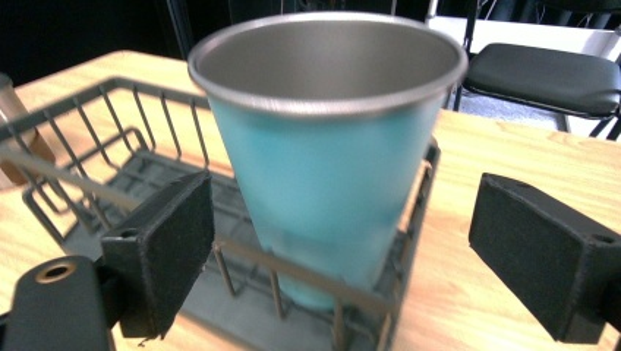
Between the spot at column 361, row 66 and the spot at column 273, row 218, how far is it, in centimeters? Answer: 7.5 cm
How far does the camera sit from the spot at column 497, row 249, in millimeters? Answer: 81 mm
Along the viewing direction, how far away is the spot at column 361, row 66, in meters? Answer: 0.137 m
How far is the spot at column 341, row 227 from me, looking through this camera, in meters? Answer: 0.109 m
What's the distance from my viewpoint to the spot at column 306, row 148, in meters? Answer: 0.085 m
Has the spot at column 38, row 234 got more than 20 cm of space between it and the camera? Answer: Yes
